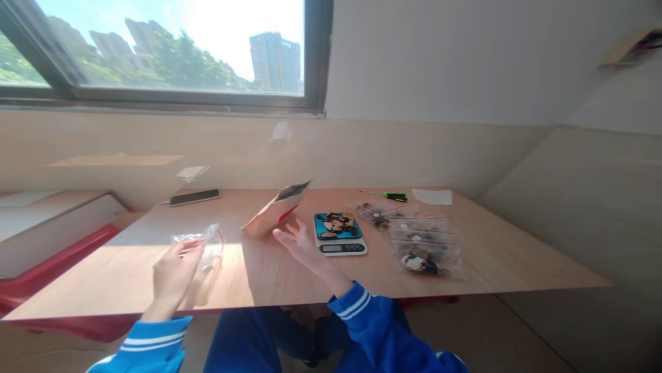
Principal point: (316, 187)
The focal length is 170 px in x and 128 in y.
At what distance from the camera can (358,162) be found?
959mm

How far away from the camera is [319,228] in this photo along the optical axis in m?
0.482

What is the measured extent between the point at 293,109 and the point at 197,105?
0.306 meters

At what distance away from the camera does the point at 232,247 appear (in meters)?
0.440

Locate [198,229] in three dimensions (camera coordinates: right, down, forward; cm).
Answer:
(-35.1, 16.7, 49.3)

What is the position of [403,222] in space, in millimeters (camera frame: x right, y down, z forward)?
(256, 135, 484)

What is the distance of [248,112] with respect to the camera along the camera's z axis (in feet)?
1.773

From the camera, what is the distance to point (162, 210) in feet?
1.823

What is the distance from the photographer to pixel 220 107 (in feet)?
1.747

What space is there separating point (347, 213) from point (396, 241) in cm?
17.2

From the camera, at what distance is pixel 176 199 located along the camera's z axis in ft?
2.024

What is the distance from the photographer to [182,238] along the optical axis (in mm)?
389

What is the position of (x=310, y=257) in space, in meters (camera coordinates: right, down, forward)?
(-0.009, 0.155, 0.275)

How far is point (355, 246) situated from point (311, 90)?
2.058ft

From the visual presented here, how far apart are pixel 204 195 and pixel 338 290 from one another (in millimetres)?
643

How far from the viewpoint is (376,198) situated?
0.659 m
